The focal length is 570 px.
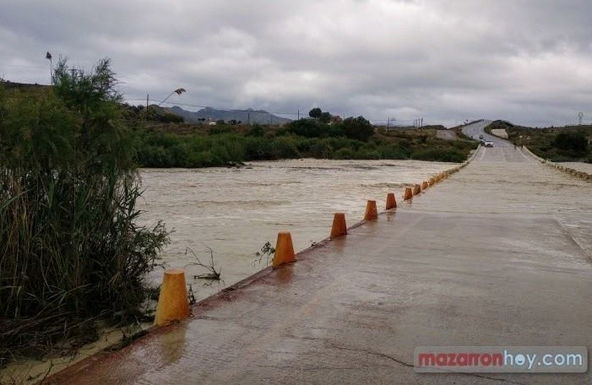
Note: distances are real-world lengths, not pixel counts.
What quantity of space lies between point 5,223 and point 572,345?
4892 mm

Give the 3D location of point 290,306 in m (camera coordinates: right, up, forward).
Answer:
(-0.05, -1.12, 5.57)

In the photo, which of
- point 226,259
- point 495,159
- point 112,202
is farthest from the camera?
point 495,159

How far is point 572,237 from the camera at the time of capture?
10.0 metres

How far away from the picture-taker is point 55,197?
5.47 metres

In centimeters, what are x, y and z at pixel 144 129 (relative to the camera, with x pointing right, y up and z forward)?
(-184, 77, 689)

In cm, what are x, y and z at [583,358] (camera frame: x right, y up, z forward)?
(220, -127, 432)

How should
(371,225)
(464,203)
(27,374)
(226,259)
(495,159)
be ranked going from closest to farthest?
(27,374) < (226,259) < (371,225) < (464,203) < (495,159)

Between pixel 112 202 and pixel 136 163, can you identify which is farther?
pixel 136 163

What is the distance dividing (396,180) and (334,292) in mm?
26523

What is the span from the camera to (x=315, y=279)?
260 inches

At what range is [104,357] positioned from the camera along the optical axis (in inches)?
168

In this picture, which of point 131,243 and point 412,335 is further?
point 131,243

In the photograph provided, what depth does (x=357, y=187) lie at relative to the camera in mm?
24922

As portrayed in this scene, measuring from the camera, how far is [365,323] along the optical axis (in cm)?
505

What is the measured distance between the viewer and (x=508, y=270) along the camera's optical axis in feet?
23.7

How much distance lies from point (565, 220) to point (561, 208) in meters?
3.37

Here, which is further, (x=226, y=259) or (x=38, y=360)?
(x=226, y=259)

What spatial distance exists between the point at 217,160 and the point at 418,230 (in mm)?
30243

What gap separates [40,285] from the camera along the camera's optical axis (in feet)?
16.6

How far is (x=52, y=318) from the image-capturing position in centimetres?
487

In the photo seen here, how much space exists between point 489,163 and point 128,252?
55.3m

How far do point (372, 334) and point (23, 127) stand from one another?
3.65 metres
